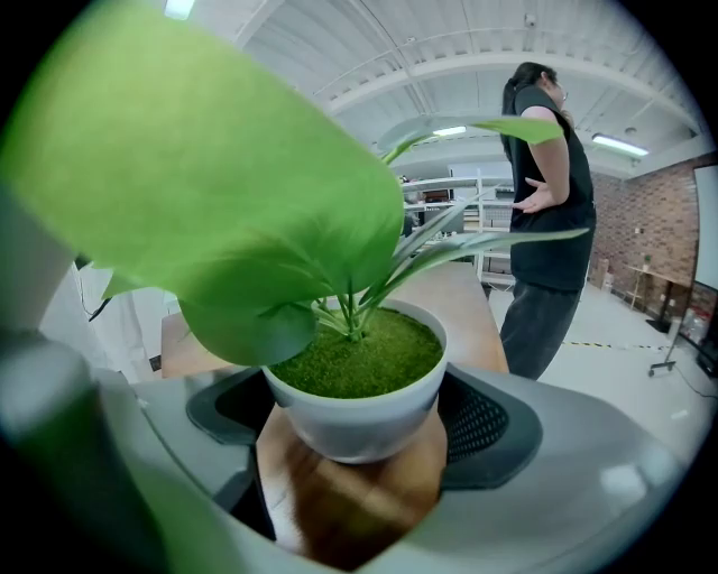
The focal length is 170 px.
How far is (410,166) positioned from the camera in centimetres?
332.8

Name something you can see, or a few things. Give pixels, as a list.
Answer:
- small white pot [359, 409]

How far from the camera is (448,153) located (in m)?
2.70

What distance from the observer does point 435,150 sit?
2807mm

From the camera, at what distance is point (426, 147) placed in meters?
2.87

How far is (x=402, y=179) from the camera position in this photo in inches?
113.69

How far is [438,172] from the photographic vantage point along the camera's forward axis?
3438 millimetres

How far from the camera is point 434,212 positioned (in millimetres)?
2407
